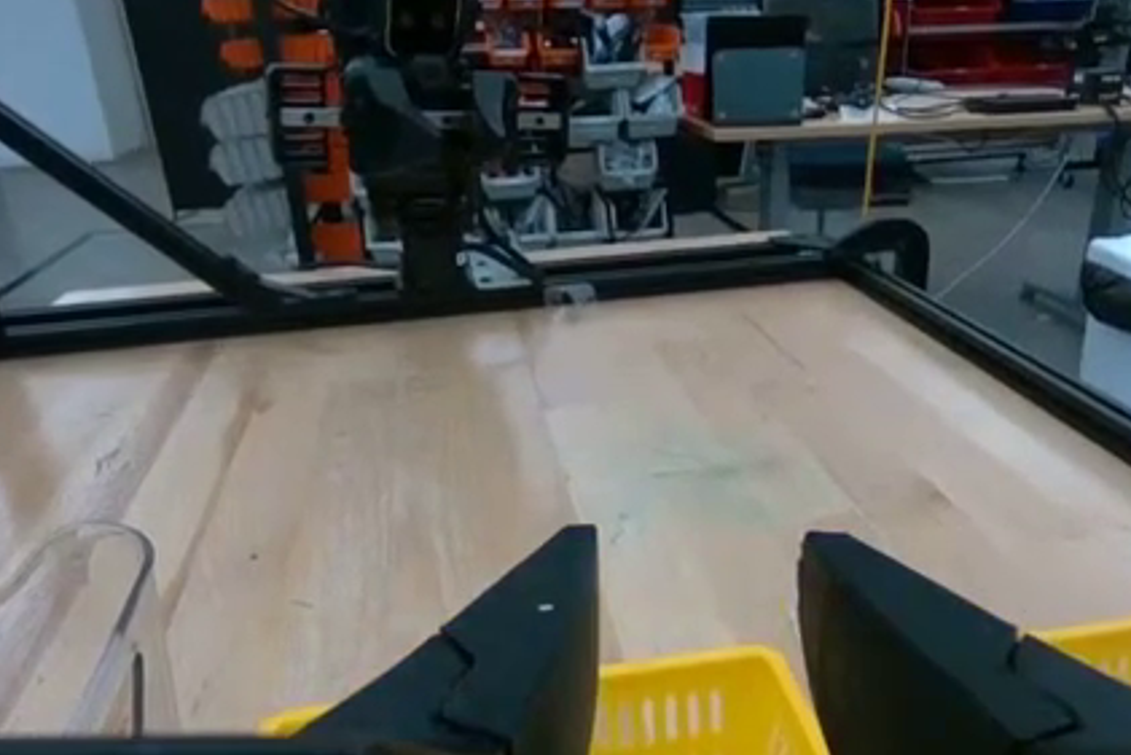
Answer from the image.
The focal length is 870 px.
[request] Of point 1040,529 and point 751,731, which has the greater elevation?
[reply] Point 751,731.
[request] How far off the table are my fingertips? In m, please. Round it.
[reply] 0.18 m.
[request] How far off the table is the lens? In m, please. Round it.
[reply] 0.24 m.
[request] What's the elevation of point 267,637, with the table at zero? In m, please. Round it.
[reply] 0.00 m.
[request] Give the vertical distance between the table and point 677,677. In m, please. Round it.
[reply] 0.05 m.
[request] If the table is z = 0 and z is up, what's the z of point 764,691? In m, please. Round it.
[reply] 0.05 m.
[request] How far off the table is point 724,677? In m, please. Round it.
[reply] 0.05 m.
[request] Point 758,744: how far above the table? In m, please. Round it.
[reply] 0.03 m.
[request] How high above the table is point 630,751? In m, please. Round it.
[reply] 0.03 m.
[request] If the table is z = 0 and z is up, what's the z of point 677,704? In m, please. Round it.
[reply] 0.04 m.
